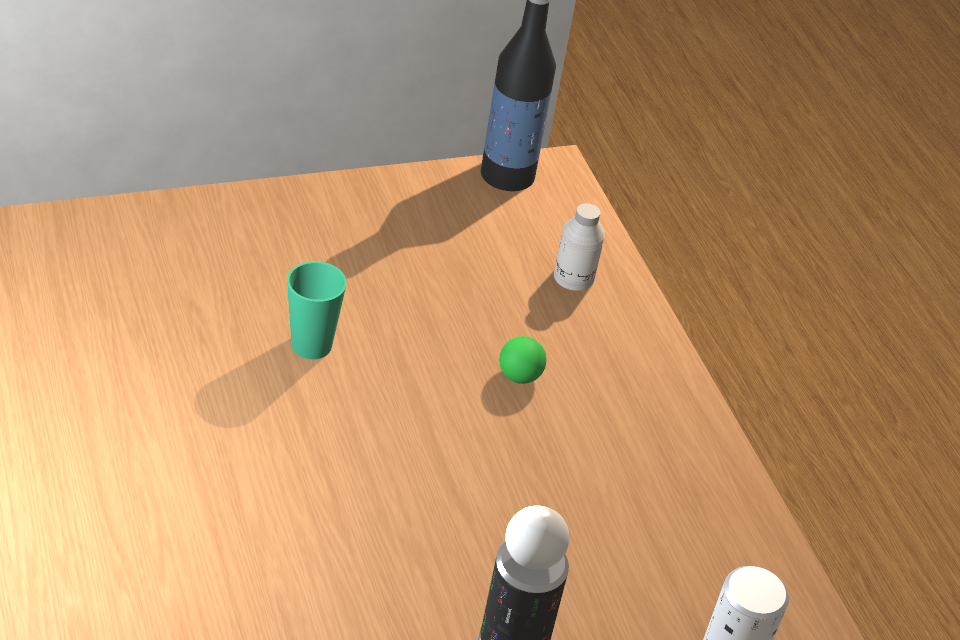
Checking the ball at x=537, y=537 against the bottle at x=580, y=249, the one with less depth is the ball.
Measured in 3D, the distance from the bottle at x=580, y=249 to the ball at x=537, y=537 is 2.3 ft.
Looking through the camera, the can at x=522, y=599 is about 4.9 ft away.
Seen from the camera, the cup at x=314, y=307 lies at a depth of 6.3 ft.
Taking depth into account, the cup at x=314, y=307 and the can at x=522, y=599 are 1.8 ft apart.
